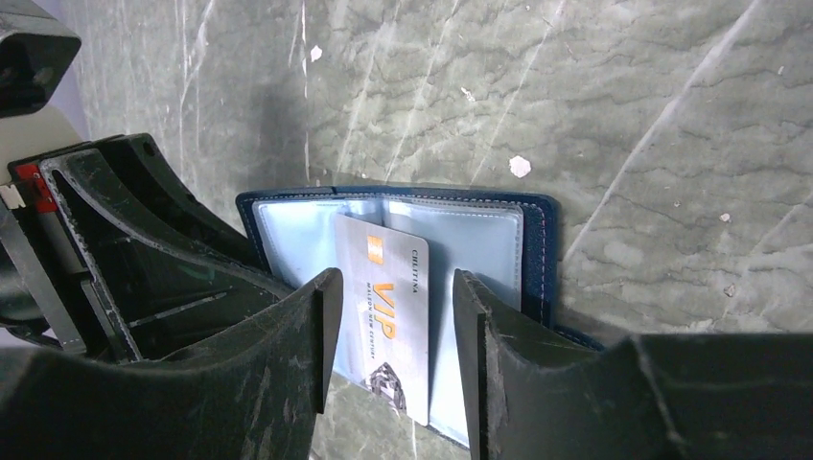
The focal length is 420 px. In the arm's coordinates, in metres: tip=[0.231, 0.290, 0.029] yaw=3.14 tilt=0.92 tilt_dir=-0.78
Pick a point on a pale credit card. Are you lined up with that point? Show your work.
Pale credit card: pixel (382, 256)
Spot straight below the gripper: (422, 270)
Error right in the image ≈ -0.021 m
Error up in the image ≈ 0.001 m
Image right, in the arm's axes = (cos(yaw), sin(yaw)) = (cos(3.14), sin(3.14)) = (-1.000, 0.002)
Image up, in the arm's axes = (-sin(yaw), cos(yaw)) = (-0.002, -1.000)
Move = error right × image right + error up × image up = -0.021 × (-1.000, 0.002) + 0.001 × (-0.002, -1.000) = (0.021, -0.001) m
Target = tip + move = (0.231, 0.290) + (0.021, -0.001) = (0.252, 0.289) m
Distance to move = √(0.021² + (-0.001)²) = 0.021 m
Lined up (within 0.02 m)? 0.021 ≥ 0.02, so no
